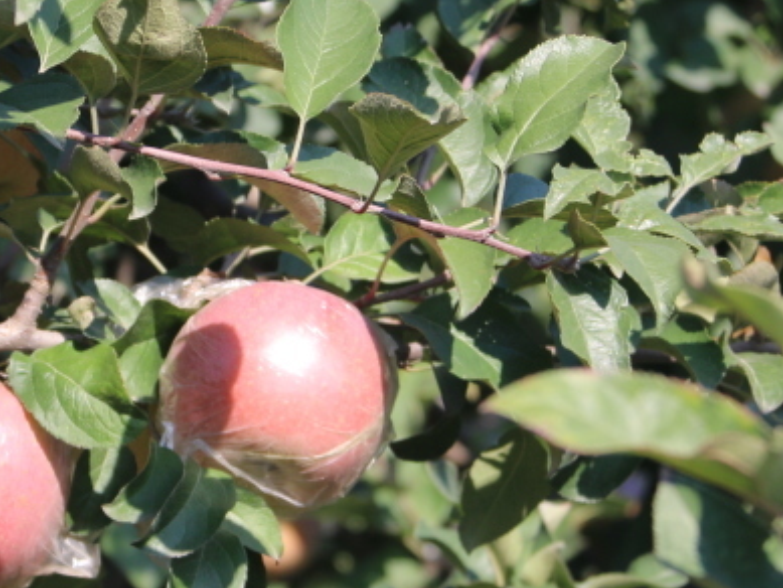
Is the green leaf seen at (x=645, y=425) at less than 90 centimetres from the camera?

yes

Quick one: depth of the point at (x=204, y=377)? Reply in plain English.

The camera is 74.1 centimetres from the point at (x=204, y=377).

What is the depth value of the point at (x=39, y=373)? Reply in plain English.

Around 74.8 centimetres.

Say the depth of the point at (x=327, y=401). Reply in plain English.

It's about 74.2 centimetres away.

